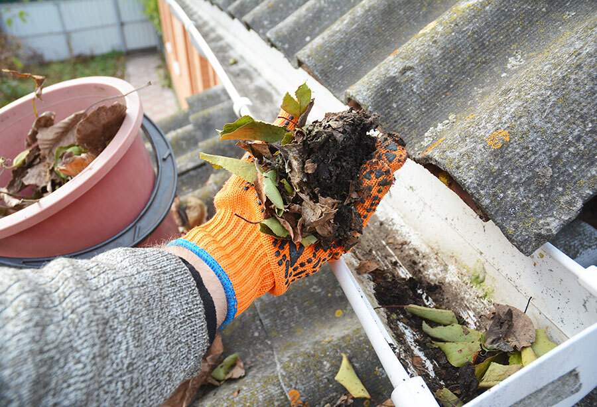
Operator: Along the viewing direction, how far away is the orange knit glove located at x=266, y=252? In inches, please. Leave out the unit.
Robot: 17.0
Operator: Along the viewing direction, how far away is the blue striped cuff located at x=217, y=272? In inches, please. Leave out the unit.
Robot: 16.6
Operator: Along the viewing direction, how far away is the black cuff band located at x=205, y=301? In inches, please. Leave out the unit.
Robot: 15.6
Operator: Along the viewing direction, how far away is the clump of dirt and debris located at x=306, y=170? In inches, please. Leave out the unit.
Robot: 15.5
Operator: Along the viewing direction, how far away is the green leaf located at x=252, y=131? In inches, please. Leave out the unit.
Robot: 16.7
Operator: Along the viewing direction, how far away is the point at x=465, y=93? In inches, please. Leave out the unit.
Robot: 17.5
